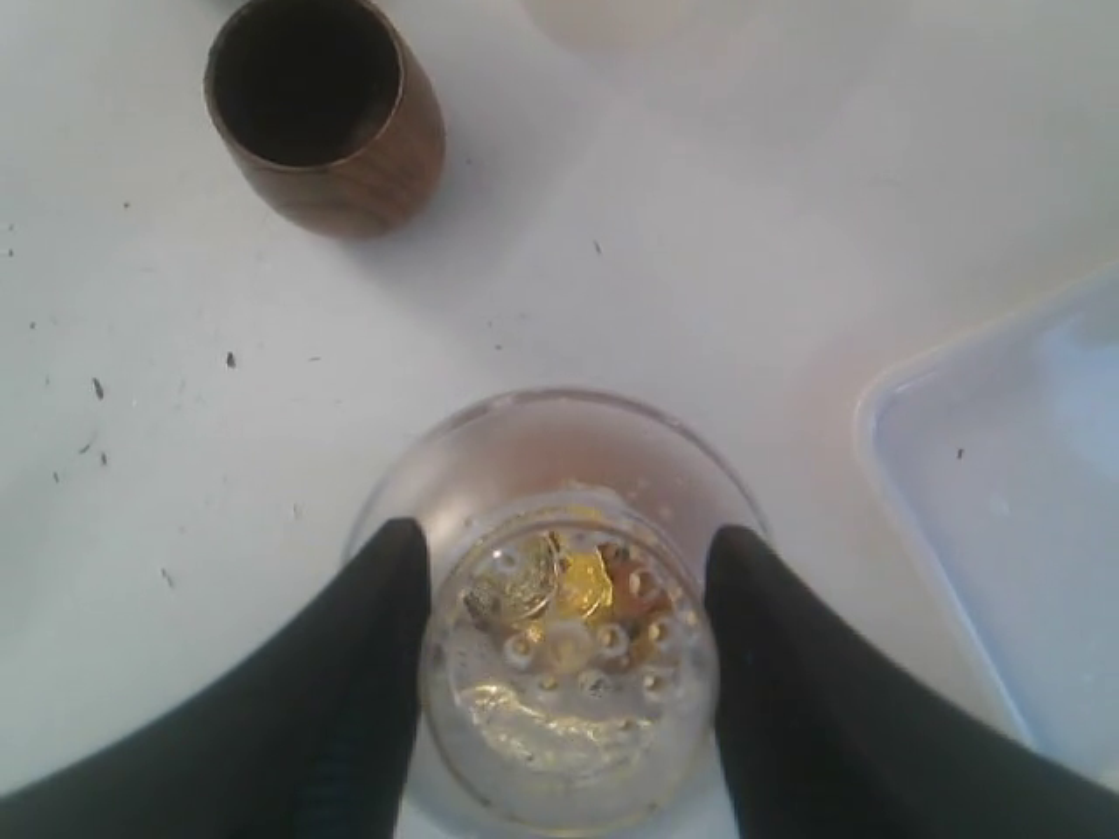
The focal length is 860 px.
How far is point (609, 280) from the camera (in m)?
0.341
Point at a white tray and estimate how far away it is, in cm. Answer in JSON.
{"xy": [992, 437], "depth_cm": 32.6}
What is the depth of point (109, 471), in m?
0.334
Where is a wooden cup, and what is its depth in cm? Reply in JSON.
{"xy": [320, 97], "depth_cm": 31.5}
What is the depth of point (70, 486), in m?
0.333
